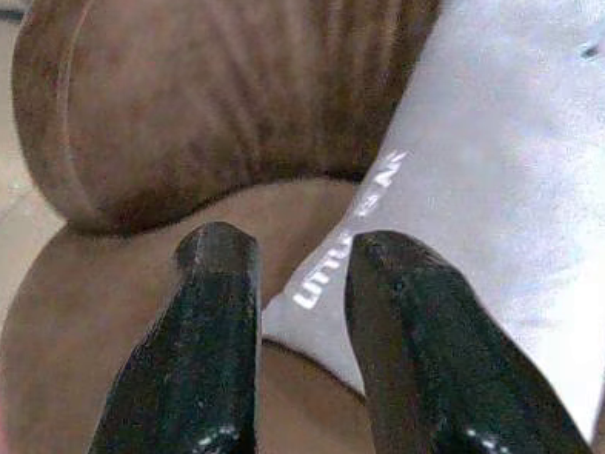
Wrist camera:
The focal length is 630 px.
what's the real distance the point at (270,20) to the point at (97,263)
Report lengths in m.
0.303 metres
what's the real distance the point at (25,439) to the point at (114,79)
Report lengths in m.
0.328 metres
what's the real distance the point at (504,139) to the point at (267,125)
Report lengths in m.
0.277 metres
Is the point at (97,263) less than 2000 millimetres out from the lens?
Yes
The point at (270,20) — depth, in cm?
62.7 centimetres
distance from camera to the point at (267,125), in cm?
66.9 centimetres
